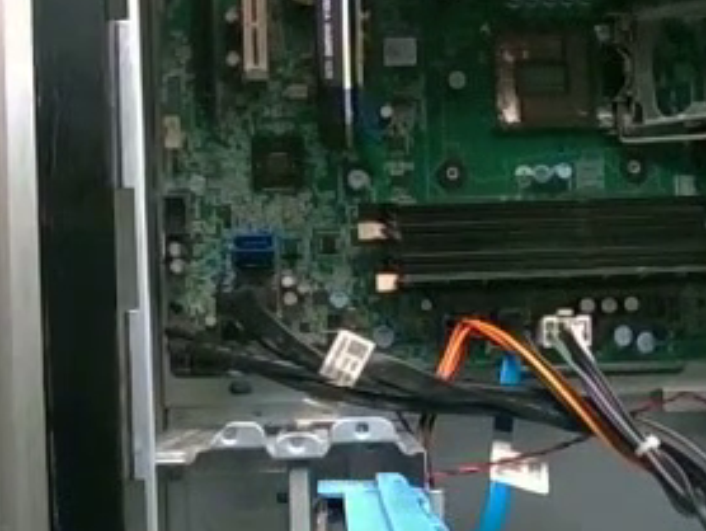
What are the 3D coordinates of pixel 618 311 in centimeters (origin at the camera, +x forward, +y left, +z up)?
(41.0, -10.7, -1.9)

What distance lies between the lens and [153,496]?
0.259m

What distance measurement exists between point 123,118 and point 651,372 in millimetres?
252

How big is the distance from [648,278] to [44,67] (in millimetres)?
253

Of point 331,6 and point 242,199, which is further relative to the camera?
point 242,199

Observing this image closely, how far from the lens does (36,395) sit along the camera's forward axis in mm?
429

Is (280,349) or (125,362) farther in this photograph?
(280,349)

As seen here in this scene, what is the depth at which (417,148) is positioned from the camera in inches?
16.59

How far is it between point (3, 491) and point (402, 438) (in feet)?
0.723

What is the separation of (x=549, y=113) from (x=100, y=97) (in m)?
0.217

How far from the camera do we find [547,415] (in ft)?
1.182

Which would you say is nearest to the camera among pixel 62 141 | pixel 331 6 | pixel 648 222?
pixel 62 141

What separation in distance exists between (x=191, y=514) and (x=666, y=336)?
21.1 centimetres

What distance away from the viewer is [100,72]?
0.262 m

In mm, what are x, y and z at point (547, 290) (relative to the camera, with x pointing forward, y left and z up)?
(407, -78, -11)

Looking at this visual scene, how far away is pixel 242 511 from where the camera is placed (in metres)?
0.420

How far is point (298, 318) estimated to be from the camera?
0.412 m

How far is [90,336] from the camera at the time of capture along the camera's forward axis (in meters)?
0.256

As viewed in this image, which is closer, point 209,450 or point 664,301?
point 209,450

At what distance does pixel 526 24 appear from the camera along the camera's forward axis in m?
0.426

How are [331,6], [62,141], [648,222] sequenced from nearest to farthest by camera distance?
[62,141] < [331,6] < [648,222]

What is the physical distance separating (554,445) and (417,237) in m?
0.099

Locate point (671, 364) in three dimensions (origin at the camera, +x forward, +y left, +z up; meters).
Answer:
(0.417, -0.132, -0.041)
